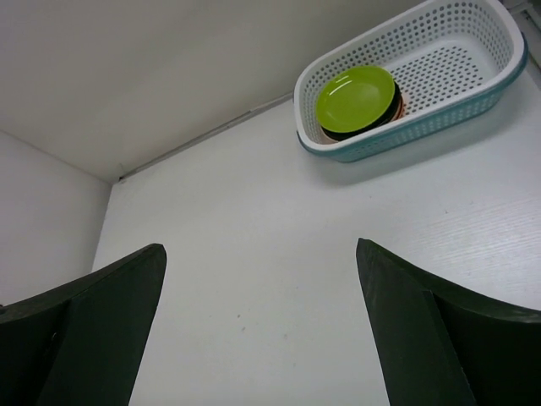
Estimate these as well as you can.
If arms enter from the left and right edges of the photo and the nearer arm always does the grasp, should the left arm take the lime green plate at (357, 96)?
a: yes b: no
b
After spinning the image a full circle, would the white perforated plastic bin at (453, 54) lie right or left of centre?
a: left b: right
b
